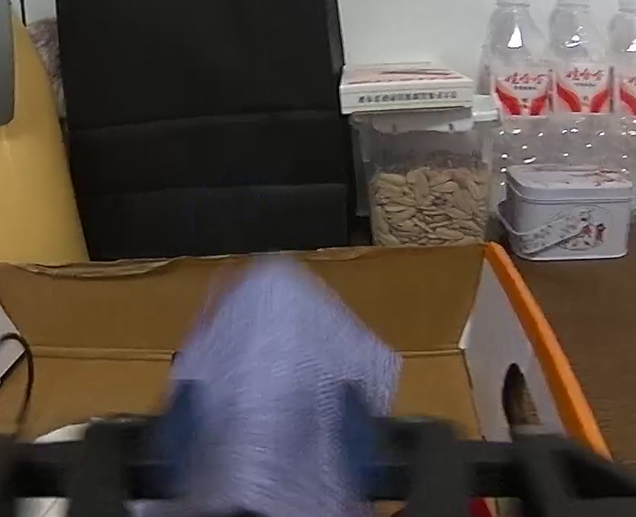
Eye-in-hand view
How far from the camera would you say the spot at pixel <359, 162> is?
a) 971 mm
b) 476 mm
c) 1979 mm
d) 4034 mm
b
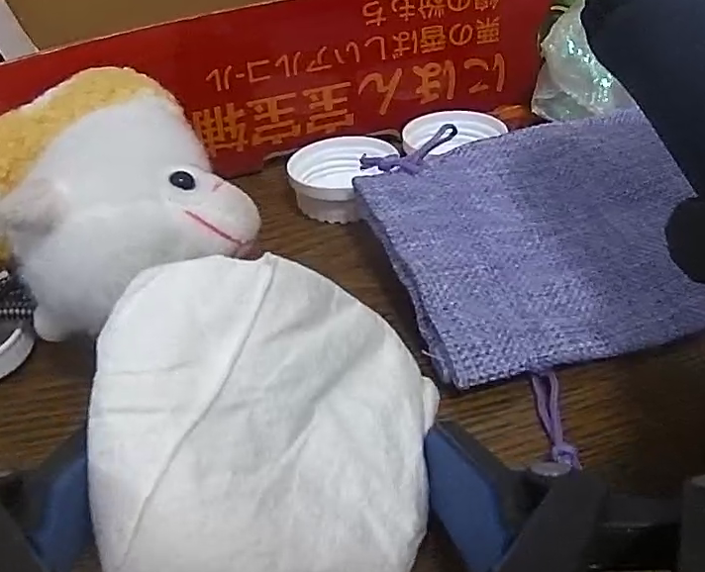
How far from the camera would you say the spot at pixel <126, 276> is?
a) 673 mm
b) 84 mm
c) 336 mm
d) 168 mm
d
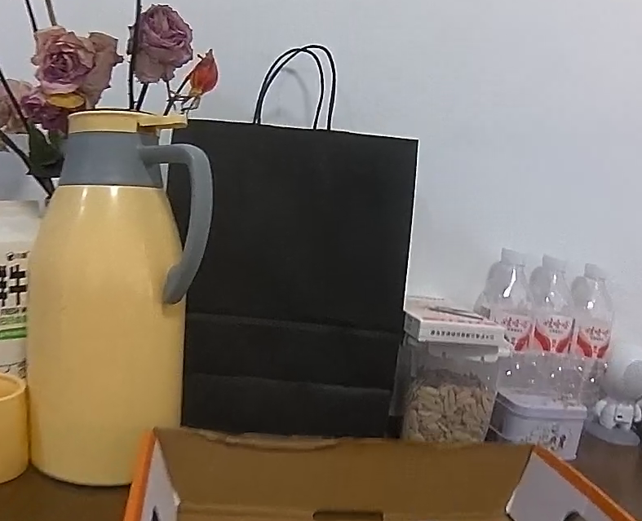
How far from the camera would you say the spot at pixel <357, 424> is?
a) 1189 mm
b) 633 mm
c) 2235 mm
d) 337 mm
b
